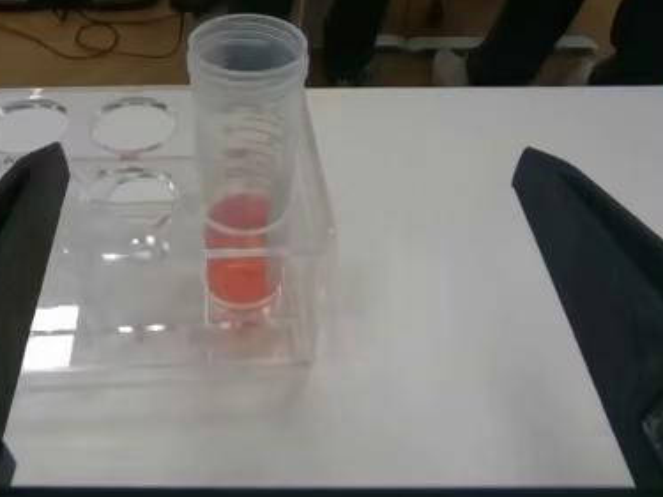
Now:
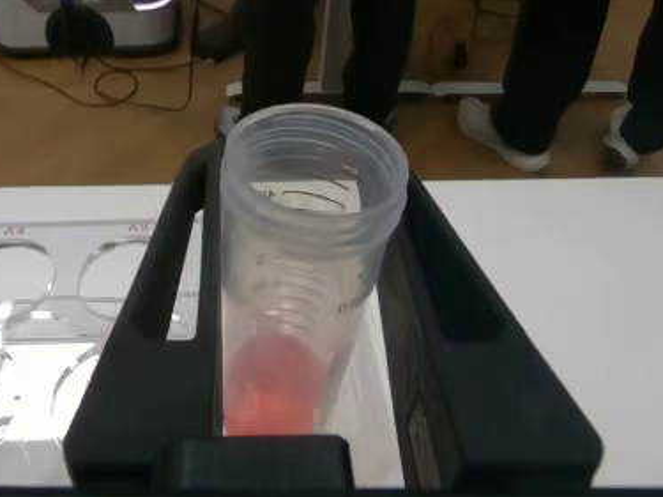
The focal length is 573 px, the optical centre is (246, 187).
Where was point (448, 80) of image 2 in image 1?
[423, 35]
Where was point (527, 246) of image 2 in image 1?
[466, 141]
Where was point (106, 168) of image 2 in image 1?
hidden
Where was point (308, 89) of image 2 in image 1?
hidden
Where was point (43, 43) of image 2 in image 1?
out of view
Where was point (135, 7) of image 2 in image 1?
out of view
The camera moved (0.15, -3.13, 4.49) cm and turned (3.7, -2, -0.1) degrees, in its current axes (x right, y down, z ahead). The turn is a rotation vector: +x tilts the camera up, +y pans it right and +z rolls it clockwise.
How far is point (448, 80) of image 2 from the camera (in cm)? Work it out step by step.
In image 1: (423, 35)
Lens distortion: small
Without the rotation = (423, 35) rotated by (-3.7, 2, 0.1) degrees = (443, 73)
Shift in y = 73 - 80 = -7 px, too small to triangulate
Depth: about 173.6 cm
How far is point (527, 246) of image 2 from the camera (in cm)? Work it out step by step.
In image 1: (466, 141)
Lens distortion: small
Without the rotation = (466, 141) rotated by (-3.7, 2, 0.1) degrees = (489, 178)
Shift in y = 178 - 246 = -68 px
Pixels from centre = 178 - 187 = -9 px
Depth = (focal length * move down - pixels from centre * move ahead) / shift = (573 * (-3.13) - (-9) * 4.49) / (-68) = (-1793.49 - (-40.41)) / (-68) = -1753.08 / (-68) = 25.8 cm
